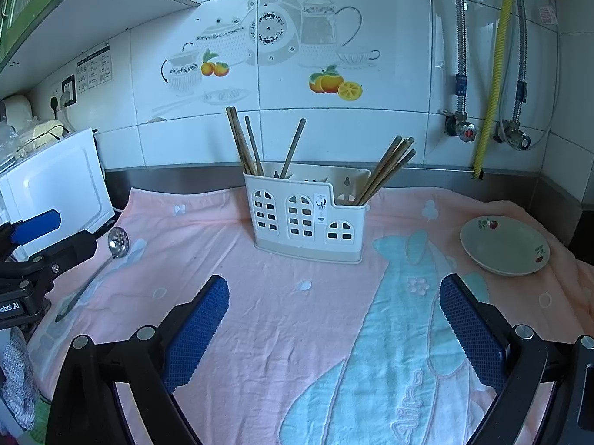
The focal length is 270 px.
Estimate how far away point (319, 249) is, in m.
0.429
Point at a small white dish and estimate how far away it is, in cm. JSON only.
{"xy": [508, 247], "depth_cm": 42.7}
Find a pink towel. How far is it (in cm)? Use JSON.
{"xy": [295, 316], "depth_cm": 33.4}
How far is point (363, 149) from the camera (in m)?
0.522
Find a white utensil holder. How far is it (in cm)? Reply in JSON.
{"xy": [290, 216], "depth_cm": 41.2}
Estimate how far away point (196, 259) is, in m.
0.426
